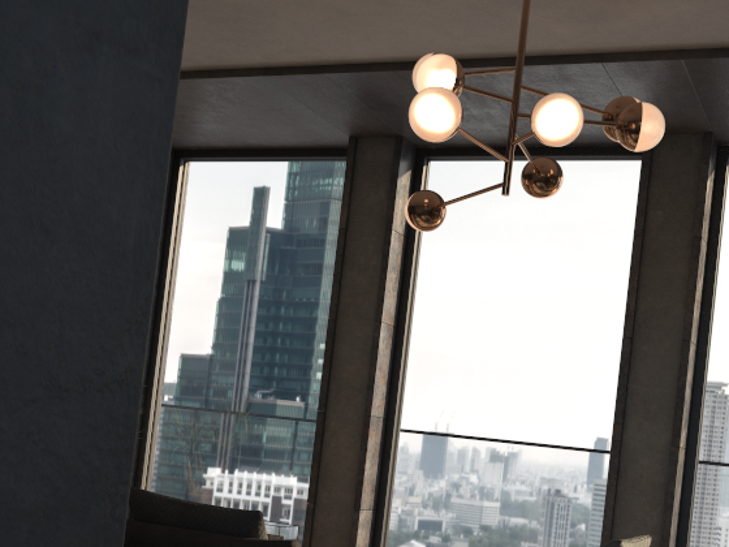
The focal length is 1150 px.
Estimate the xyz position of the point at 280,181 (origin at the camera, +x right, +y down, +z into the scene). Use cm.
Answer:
(-59, -63, 817)

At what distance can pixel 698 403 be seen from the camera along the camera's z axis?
6.71m

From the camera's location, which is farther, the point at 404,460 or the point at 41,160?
the point at 404,460

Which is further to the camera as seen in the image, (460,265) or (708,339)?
(460,265)

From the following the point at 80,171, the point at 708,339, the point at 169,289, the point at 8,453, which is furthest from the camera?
the point at 169,289

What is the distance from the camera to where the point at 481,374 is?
7317 mm

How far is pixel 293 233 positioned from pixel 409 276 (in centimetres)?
96

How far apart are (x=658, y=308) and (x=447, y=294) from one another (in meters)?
1.42

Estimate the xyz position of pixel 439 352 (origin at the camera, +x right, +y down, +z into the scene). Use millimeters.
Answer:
(485, 513, 7459)

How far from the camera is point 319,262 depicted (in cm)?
793

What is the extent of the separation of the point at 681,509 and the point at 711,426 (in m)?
0.52

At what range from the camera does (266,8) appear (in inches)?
227

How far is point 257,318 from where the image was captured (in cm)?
805

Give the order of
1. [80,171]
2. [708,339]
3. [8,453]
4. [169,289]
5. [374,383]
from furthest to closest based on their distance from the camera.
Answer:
[169,289], [374,383], [708,339], [80,171], [8,453]

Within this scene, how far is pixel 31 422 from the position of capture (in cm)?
71

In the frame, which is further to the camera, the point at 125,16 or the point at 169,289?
the point at 169,289

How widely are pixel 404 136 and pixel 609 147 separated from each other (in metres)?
1.29

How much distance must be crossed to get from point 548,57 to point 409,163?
183cm

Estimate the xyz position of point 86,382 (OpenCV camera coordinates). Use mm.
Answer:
(-184, 72, 755)

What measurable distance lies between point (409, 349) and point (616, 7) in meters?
2.93

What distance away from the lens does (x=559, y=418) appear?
7.06 metres

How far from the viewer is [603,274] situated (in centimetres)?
712

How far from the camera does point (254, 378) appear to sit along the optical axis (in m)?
7.98
